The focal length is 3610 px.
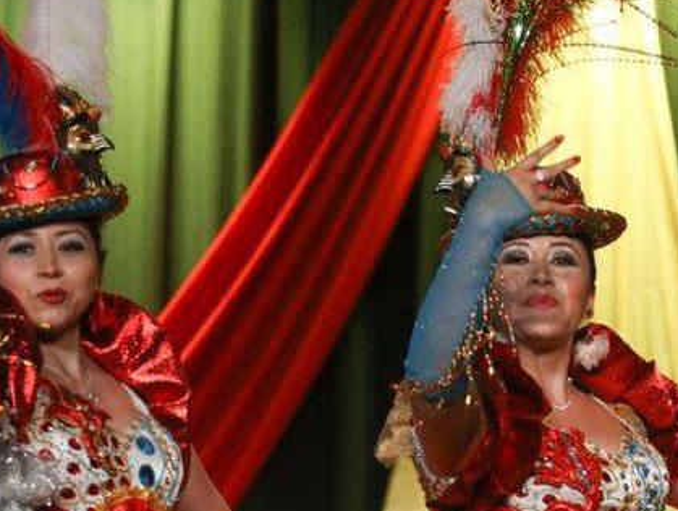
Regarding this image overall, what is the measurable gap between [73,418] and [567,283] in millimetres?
918

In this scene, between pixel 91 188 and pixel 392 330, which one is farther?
pixel 392 330

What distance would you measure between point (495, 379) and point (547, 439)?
8.8 inches

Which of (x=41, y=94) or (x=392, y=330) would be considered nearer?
(x=41, y=94)

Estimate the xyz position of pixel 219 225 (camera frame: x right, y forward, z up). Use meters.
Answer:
(-0.28, 8.46, 0.07)

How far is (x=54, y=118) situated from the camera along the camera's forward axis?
6009 mm

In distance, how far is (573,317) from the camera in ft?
20.3

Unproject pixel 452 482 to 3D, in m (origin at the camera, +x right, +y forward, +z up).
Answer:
(0.18, 5.77, -0.36)

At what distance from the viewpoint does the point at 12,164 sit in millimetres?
5859

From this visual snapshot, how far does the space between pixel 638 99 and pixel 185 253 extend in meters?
1.12

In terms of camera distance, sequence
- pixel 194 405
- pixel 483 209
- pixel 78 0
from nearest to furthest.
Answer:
pixel 483 209 → pixel 78 0 → pixel 194 405

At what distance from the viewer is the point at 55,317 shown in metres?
5.85

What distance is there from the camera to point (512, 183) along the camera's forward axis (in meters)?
5.37

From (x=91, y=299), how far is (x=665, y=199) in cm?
247

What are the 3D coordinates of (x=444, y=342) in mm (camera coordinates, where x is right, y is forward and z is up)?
(154, 5276, -126)

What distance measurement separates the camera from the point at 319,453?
8361 millimetres

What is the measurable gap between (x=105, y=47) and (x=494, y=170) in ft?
3.49

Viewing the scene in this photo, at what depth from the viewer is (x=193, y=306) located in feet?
26.4

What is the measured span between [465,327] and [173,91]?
3.40m

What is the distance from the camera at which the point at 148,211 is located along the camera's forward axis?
850cm

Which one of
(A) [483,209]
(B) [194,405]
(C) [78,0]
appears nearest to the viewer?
(A) [483,209]

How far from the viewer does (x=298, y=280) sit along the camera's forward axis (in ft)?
26.5

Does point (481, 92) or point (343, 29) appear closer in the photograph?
point (481, 92)
